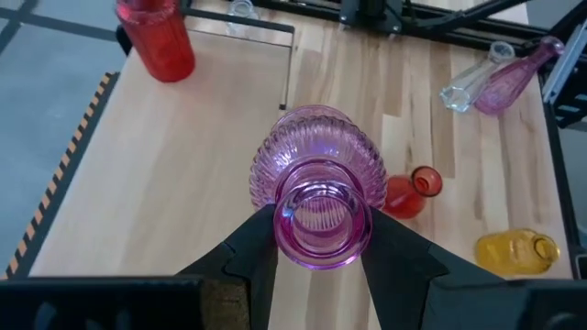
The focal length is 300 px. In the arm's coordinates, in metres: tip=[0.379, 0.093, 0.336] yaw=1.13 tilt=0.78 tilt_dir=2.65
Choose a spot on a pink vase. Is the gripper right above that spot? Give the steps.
Pink vase: at (316, 170)
Going straight down, the gripper lands at: (322, 219)
Error right in the image: about -0.003 m
Error up in the image: about 0.014 m
Image right, in the arm's axes = (cos(yaw), sin(yaw)) = (cos(1.13), sin(1.13)) = (0.427, 0.904)
Image up, in the arm's axes = (-sin(yaw), cos(yaw)) = (-0.904, 0.427)
Move = error right * image right + error up * image up = -0.003 * (0.427, 0.904) + 0.014 * (-0.904, 0.427) = (-0.014, 0.003) m
New position = tip + move = (0.379, 0.093) + (-0.014, 0.003) = (0.365, 0.096) m
Length of the move = sqrt((-0.014)^2 + 0.003^2) = 0.014 m
Lined up (within 0.02 m)? 0.014 < 0.02, so yes
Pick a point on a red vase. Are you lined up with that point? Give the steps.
Red vase: at (416, 187)
Going straight down, the gripper lands at: (322, 219)
Error right in the image: about 0.161 m
Error up in the image: about 0.110 m
Image right, in the arm's axes = (cos(yaw), sin(yaw)) = (cos(1.13), sin(1.13)) = (0.427, 0.904)
Image up, in the arm's axes = (-sin(yaw), cos(yaw)) = (-0.904, 0.427)
Move = error right * image right + error up * image up = 0.161 * (0.427, 0.904) + 0.110 * (-0.904, 0.427) = (-0.031, 0.193) m
New position = tip + move = (0.379, 0.093) + (-0.031, 0.193) = (0.348, 0.286) m
Length of the move = sqrt((-0.031)^2 + 0.193^2) = 0.195 m
Lined up (within 0.02 m)? 0.195 >= 0.02, so no
